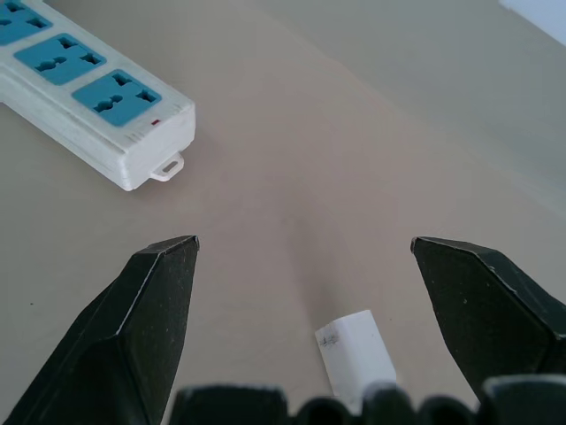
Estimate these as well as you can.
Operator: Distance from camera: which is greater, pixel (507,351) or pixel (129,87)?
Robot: Pixel (129,87).
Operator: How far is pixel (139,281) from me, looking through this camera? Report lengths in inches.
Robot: 2.7 inches.
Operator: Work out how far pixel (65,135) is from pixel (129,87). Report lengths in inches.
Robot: 1.7 inches.
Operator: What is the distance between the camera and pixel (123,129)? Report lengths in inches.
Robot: 7.2 inches.
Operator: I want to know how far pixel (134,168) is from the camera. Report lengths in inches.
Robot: 7.4 inches.
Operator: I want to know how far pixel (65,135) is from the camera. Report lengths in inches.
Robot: 7.4 inches.
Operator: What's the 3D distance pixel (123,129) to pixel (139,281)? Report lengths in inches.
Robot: 5.4 inches.
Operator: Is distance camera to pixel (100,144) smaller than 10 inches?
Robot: Yes.
